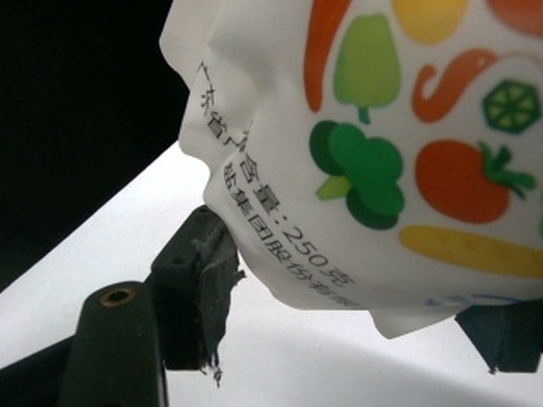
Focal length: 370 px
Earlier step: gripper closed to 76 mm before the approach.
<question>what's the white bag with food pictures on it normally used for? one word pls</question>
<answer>packaging</answer>
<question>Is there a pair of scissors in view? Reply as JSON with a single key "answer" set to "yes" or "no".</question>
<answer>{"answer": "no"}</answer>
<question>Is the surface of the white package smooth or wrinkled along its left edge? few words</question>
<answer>wrinkled and crumpled</answer>
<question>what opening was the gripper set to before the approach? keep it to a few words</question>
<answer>76 mm</answer>
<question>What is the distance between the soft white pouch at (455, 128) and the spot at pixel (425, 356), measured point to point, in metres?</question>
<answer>0.128 meters</answer>
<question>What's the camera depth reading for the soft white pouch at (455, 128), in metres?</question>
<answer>0.044 meters</answer>
